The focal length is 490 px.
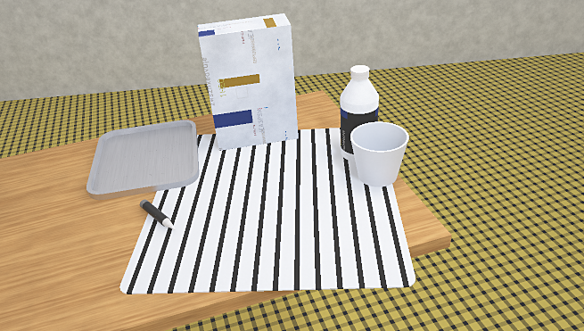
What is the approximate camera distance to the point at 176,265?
68.1cm

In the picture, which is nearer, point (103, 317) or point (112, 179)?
point (103, 317)

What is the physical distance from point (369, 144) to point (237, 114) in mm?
244

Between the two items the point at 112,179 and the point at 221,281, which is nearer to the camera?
the point at 221,281

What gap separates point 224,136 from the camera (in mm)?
905

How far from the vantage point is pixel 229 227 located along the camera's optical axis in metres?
0.741

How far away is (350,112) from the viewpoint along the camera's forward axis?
81.1cm

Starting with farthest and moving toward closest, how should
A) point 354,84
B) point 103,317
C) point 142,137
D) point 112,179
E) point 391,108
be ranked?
point 391,108 → point 142,137 → point 112,179 → point 354,84 → point 103,317

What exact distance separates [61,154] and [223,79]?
375mm

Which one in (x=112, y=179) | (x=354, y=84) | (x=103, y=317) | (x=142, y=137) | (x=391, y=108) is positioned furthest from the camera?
(x=391, y=108)

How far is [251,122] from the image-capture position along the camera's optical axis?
900 millimetres

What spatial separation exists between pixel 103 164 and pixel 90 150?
0.079 metres

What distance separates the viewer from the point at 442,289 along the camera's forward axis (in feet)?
5.813

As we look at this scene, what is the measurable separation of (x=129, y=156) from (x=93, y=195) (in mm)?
128

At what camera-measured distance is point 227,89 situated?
0.855 m

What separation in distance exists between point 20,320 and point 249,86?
500 mm

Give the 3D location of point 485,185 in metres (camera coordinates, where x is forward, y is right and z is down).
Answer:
(2.252, 0.886, 0.090)

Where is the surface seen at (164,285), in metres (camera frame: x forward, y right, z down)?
(0.651, -0.172, 0.163)

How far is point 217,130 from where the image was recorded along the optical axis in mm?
896

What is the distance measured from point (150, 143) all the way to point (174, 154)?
75 millimetres

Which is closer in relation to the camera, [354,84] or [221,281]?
[221,281]

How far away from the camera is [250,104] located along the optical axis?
880 mm

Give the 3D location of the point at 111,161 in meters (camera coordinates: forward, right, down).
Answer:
(0.912, -0.340, -0.009)
